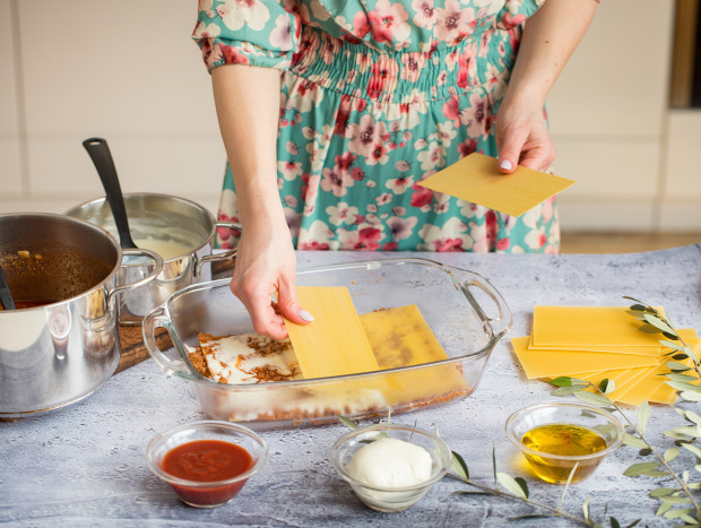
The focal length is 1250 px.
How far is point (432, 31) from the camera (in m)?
1.63
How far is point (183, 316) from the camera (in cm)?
143.6
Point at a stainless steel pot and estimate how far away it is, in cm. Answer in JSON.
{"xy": [156, 234], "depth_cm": 163.5}
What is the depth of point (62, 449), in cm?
126.4
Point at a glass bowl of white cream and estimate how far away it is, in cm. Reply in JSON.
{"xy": [390, 464], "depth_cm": 116.9}
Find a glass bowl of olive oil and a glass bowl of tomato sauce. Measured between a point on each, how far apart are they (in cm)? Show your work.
Glass bowl of olive oil: pixel (564, 439), depth ≈ 123.7 cm
Glass bowl of tomato sauce: pixel (207, 460), depth ≈ 119.0 cm
Difference in the image plane ≈ 34.8 cm
Depth difference = 123.7 - 119.0 = 4.7 cm
Distance = sqrt(difference in the image plane^2 + depth difference^2) = sqrt(34.8^2 + 4.7^2) = 35.1 cm
